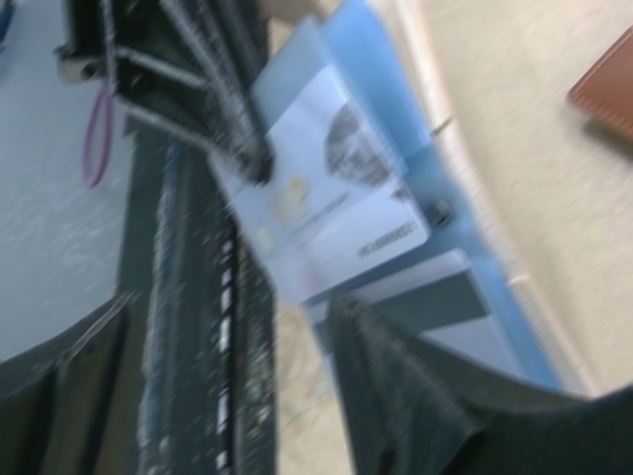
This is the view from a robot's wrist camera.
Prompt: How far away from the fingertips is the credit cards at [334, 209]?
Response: 3.7 centimeters

